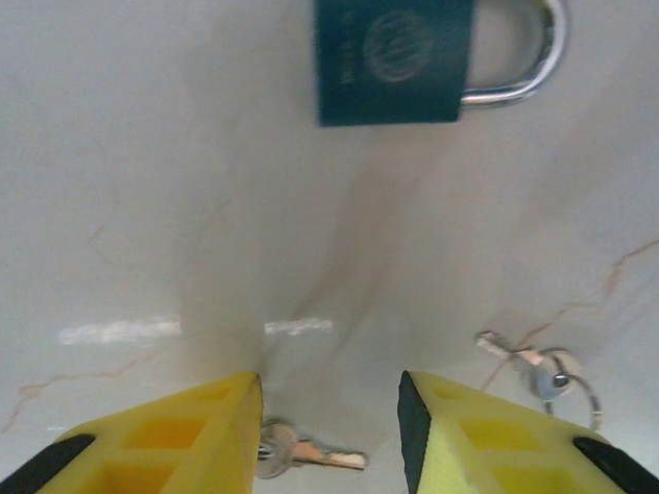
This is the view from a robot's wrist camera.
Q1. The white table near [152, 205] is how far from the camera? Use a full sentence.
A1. In this image, the depth of the white table near [152, 205] is roughly 8 centimeters.

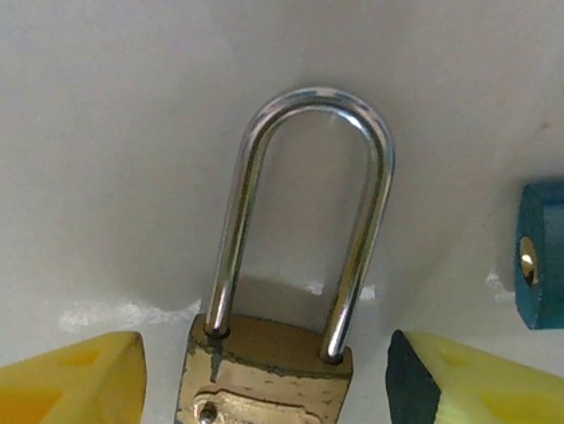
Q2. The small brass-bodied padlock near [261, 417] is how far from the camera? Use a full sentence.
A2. In this image, the depth of the small brass-bodied padlock near [261, 417] is roughly 10 centimeters.

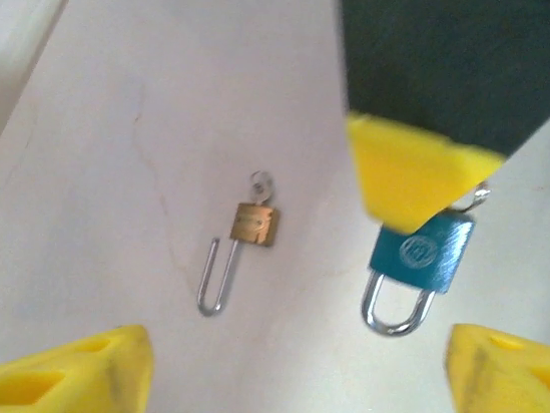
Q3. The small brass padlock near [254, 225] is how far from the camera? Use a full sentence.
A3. In this image, the depth of the small brass padlock near [254, 225] is roughly 26 centimeters.

